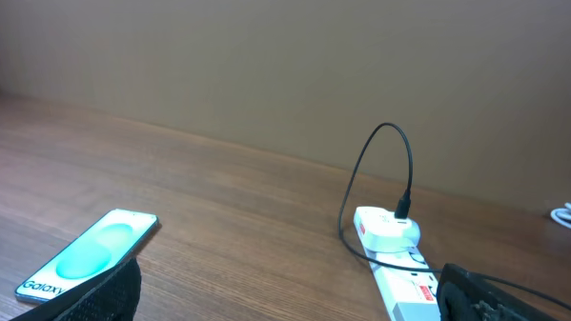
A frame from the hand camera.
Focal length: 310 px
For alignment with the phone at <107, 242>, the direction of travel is left.
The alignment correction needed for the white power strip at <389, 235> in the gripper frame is 11.2 centimetres to the right and 14.9 centimetres down.
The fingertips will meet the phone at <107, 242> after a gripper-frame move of 21.0 centimetres to the left, 15.5 centimetres down and 20.9 centimetres forward.
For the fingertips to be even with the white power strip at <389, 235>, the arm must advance 21.6 centimetres.
